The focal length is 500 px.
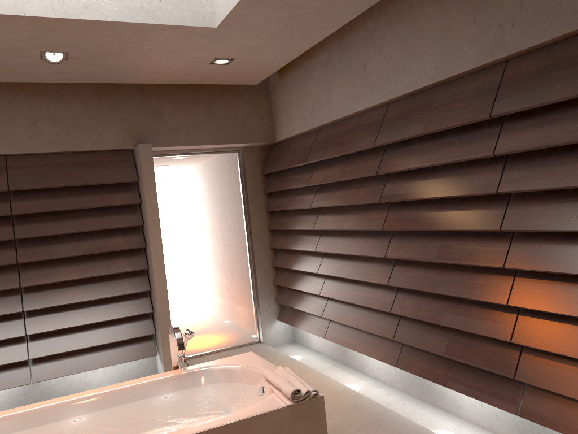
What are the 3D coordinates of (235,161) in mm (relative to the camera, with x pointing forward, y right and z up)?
(5061, -539, 562)

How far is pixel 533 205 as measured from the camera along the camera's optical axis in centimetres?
240

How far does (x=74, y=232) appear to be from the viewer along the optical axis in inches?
160

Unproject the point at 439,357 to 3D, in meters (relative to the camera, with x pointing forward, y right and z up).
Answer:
(3.12, 0.94, -0.88)

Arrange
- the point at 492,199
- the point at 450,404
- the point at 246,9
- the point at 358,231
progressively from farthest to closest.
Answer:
the point at 358,231, the point at 450,404, the point at 246,9, the point at 492,199

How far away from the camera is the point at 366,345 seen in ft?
12.4

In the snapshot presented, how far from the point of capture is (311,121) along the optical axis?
14.0 feet

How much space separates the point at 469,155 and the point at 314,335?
9.00ft

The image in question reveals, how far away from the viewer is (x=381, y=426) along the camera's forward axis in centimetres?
301

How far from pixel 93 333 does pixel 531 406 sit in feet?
10.8

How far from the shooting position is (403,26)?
311 cm

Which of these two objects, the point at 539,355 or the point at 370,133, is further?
the point at 370,133

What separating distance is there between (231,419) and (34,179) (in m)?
2.81

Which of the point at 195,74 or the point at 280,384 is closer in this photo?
the point at 280,384

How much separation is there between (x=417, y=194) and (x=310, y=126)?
1518 millimetres

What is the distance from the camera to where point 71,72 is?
3.64 metres

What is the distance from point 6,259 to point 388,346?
296 centimetres

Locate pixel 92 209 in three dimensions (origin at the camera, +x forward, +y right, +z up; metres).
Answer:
(4.21, -1.65, 0.06)

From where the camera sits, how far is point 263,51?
11.9ft

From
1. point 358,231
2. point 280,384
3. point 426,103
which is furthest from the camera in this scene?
point 358,231

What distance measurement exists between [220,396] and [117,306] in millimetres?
1952

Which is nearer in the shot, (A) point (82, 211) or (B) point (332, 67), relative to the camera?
(B) point (332, 67)

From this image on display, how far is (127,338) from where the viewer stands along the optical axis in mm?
4228
